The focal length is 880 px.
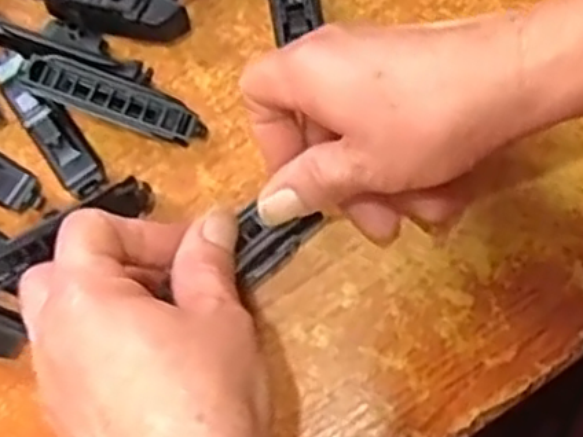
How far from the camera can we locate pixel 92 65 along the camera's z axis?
1.293 feet

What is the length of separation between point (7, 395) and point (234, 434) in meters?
0.143

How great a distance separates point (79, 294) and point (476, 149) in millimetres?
144

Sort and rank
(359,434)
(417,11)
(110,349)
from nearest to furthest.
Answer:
(110,349) < (359,434) < (417,11)

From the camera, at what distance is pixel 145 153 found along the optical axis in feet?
1.321

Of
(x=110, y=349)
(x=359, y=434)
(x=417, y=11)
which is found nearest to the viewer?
(x=110, y=349)

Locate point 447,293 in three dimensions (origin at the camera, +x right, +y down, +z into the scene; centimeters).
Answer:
(6.6, 3.2, 37.2)

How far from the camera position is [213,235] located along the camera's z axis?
0.348 metres

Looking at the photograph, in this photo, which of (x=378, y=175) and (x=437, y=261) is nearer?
(x=378, y=175)

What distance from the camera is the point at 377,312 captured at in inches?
14.72

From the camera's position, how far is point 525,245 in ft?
1.222

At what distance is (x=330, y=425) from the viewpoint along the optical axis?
365 mm

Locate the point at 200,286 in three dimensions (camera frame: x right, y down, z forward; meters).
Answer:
(-0.032, 0.024, 0.322)

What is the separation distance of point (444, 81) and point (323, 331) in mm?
130

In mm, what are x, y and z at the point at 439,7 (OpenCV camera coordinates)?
(69, -98, 402)

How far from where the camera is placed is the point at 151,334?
0.967 feet

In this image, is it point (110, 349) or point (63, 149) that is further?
point (63, 149)

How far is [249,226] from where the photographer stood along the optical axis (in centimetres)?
36.4

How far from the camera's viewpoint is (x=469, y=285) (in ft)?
1.220

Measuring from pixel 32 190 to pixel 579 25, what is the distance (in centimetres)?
24.3

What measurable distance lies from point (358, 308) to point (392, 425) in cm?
5.0

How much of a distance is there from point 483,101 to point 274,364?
149 millimetres
